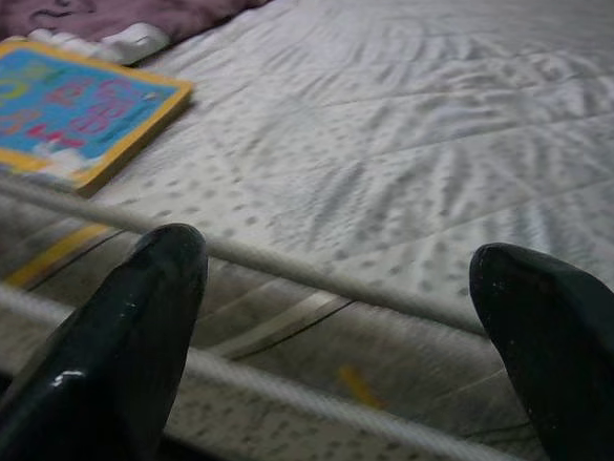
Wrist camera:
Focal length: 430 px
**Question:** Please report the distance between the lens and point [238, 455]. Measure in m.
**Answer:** 0.334

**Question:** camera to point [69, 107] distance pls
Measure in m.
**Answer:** 0.342

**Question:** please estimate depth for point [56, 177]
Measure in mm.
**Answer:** 278

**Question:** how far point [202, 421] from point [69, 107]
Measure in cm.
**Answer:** 26.3

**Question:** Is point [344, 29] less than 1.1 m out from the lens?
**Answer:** Yep.

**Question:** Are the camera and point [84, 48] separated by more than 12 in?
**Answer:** Yep.

